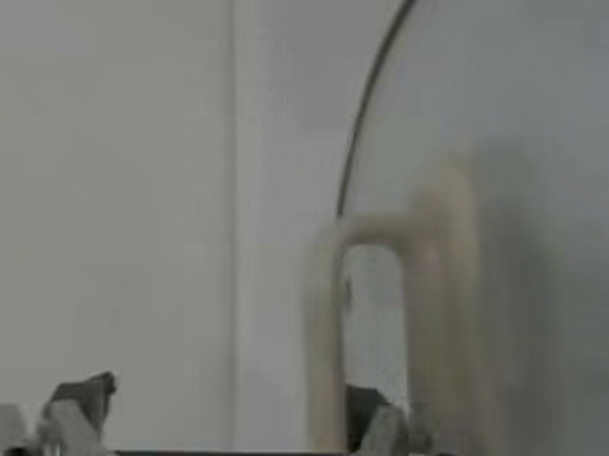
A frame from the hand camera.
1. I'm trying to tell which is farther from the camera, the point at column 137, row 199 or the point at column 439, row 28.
The point at column 137, row 199
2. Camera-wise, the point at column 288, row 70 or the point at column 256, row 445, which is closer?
The point at column 288, row 70
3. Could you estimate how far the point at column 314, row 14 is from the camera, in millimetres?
373 mm
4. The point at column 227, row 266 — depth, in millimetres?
562 mm
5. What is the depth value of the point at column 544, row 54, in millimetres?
207 mm
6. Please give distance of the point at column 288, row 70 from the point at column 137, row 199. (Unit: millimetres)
196 mm
